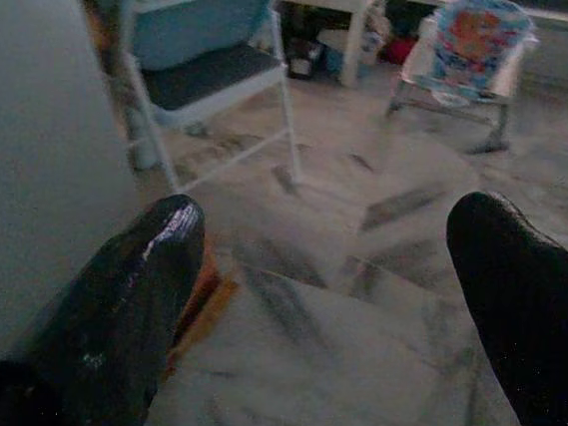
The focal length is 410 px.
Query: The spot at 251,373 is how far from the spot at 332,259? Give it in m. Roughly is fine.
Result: 0.35 meters.
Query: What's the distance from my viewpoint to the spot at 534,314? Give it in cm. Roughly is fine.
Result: 7 centimeters.
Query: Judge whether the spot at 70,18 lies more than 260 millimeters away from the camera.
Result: Yes.
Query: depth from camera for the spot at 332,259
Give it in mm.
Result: 1035 millimeters.
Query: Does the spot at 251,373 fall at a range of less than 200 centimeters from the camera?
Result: Yes.
